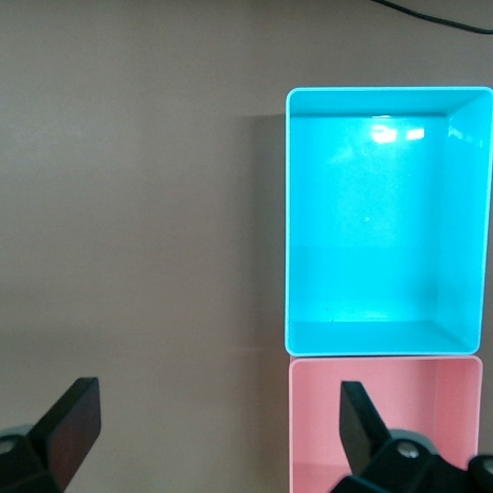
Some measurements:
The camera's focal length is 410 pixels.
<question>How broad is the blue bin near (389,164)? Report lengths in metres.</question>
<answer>0.25</answer>
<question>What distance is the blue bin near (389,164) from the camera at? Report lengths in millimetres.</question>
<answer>576</answer>
